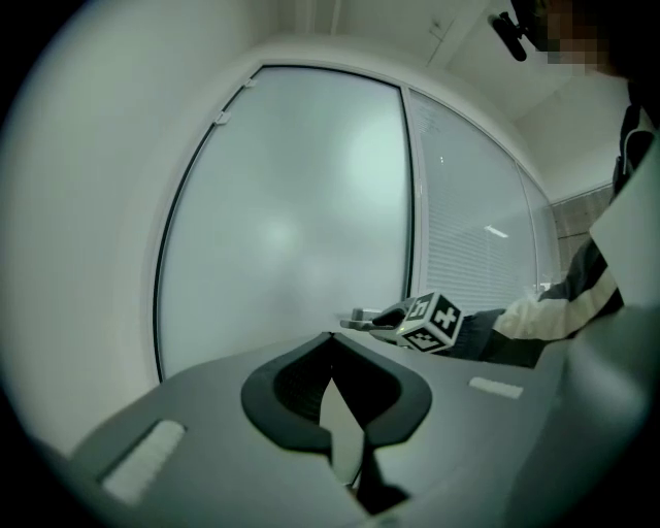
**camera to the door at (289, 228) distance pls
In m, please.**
0.442 m

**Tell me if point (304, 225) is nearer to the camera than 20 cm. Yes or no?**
no

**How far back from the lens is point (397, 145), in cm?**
51.5 cm

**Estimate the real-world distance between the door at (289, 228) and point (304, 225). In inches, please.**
1.8 in

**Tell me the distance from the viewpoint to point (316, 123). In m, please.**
0.479 m

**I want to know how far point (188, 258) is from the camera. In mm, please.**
389 mm

